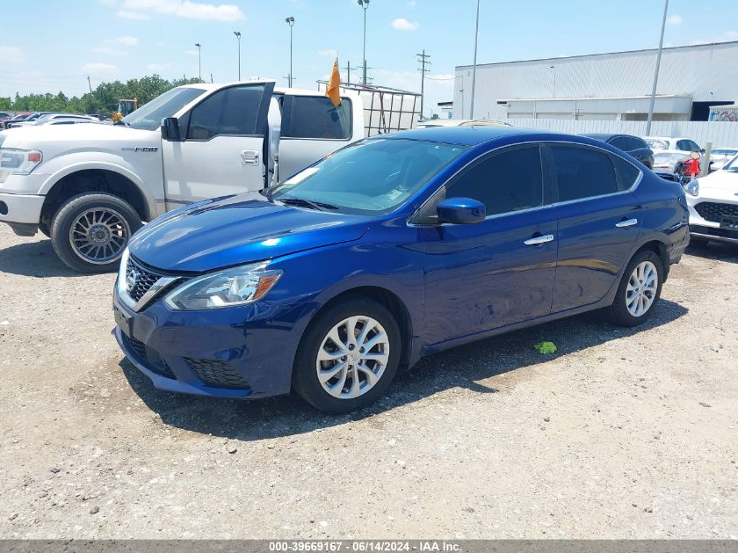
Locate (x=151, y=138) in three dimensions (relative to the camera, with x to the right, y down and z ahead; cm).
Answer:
(-245, -156, 708)

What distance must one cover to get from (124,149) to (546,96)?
61039 millimetres

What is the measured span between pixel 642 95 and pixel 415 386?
5680 cm

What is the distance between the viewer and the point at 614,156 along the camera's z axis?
5.36 metres

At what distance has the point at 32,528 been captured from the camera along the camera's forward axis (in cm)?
271

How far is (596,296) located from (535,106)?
59.6 m

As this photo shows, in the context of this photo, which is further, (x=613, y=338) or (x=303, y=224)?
(x=613, y=338)

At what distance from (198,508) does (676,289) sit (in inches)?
241

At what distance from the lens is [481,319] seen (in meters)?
4.34

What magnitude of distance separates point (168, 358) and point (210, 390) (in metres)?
0.29

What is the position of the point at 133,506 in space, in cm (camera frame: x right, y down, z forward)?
(-108, 105, 288)

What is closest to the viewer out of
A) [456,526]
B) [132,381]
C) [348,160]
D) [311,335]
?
[456,526]

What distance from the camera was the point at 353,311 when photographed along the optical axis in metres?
3.62

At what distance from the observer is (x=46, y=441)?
11.2 feet

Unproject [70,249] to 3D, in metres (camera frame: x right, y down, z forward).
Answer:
(-3.16, -0.29, 6.65)

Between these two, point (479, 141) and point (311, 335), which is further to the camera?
point (479, 141)

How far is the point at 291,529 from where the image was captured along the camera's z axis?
2.76 meters

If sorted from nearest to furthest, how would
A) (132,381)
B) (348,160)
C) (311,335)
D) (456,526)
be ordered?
(456,526), (311,335), (132,381), (348,160)

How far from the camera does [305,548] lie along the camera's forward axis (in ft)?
8.72

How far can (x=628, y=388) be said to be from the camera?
14.4 ft

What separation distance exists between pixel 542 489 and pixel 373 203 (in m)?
2.02

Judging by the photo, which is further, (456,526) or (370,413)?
(370,413)

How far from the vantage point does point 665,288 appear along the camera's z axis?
719 centimetres
